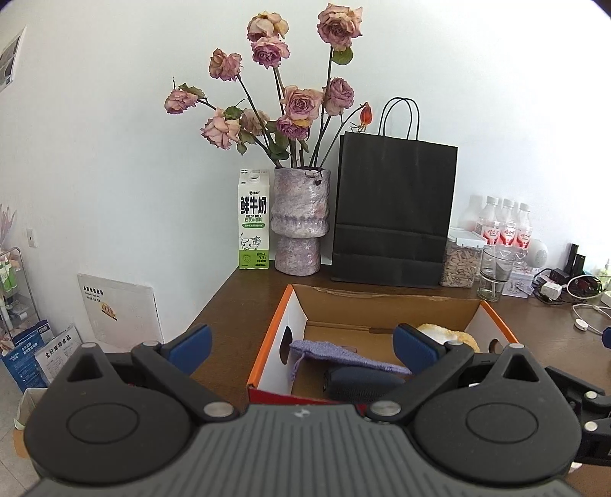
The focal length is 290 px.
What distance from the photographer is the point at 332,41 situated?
0.35 meters

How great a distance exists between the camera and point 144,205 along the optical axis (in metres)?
0.77

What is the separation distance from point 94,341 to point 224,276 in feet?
2.74

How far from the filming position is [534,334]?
417 mm

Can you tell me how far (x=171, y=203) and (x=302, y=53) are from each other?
545 millimetres

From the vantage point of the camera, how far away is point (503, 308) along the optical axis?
52.2 cm

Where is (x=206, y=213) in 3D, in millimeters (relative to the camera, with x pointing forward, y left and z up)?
(751, 268, 116)

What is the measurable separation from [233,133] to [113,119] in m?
0.56

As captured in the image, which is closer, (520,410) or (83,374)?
(520,410)

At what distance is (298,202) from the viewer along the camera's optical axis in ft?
1.93

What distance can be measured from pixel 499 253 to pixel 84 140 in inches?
52.68

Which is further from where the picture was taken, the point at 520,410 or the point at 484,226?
the point at 484,226

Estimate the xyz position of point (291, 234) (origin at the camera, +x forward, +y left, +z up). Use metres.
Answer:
(0.610, 0.026, 0.044)

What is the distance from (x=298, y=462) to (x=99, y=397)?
0.05m

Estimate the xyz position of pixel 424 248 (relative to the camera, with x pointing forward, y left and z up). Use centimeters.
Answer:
(59.3, -27.0, 1.6)

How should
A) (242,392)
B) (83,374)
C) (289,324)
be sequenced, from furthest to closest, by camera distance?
(289,324)
(242,392)
(83,374)

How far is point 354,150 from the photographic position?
0.56 metres

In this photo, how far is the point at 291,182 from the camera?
578 mm

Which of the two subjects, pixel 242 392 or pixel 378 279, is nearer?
pixel 242 392

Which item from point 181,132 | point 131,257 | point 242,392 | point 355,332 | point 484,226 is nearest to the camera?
point 242,392

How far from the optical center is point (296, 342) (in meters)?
0.35

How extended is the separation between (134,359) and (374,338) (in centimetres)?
40.3

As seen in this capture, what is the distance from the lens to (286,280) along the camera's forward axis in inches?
24.92
